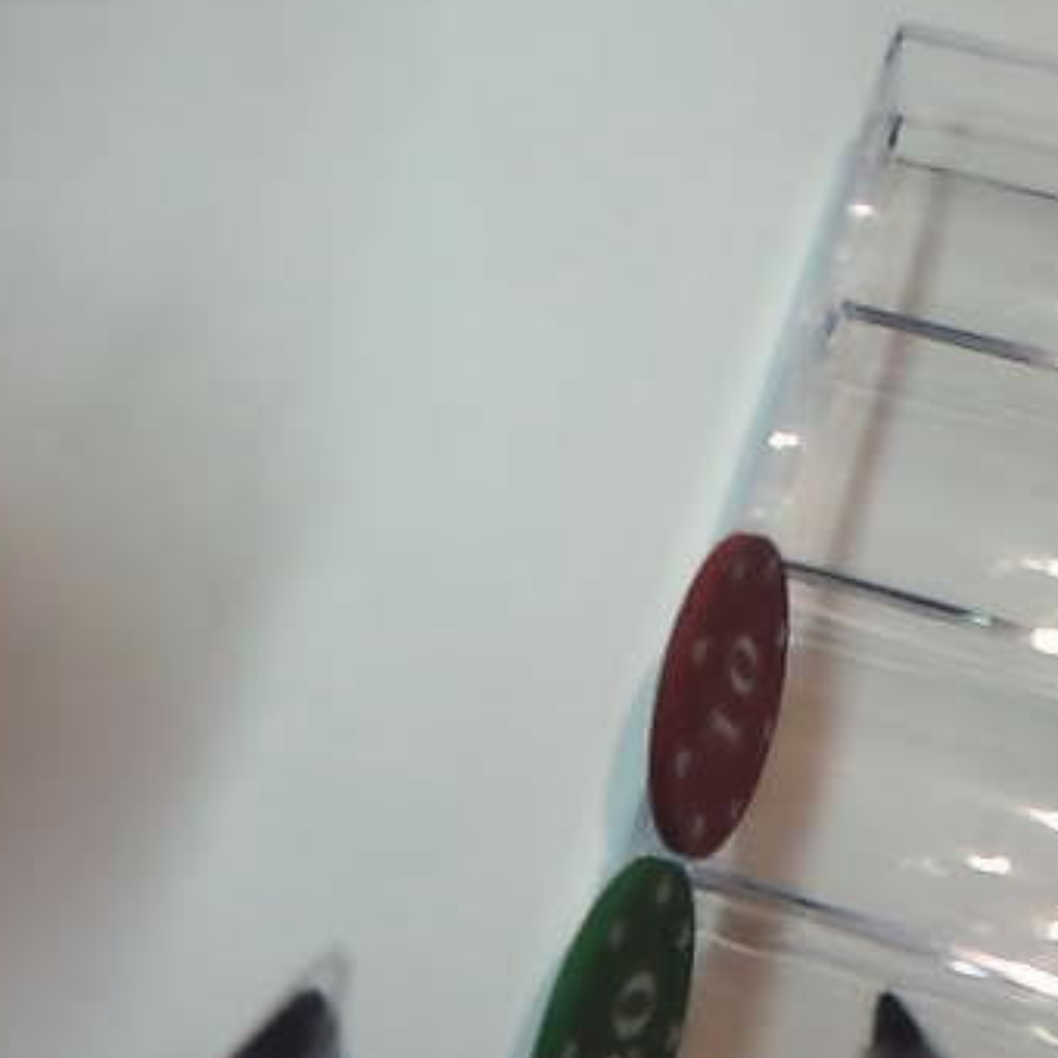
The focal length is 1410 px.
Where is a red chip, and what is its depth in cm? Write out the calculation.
Position in the image: (729, 633)
Edge pixels: (687, 853), (751, 535)
Size in pixels = √((751 − 687)² + (853 − 535)²) = 324 px
Actual size ≈ 3.6 cm
Depth = focal length × actual size ÷ size in pixels = 1410 × 3.6 ÷ 324 = 15.7 cm
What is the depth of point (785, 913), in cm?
17.4
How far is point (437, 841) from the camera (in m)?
0.179
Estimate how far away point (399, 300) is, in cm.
21.5
